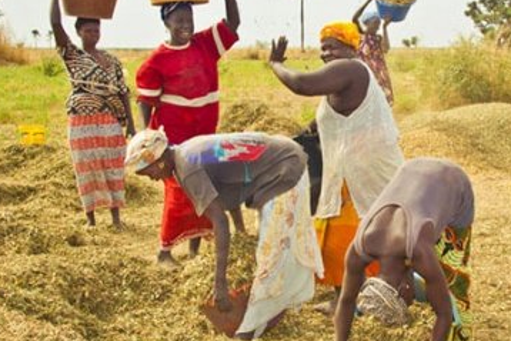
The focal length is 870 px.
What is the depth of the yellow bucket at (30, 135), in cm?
833.6
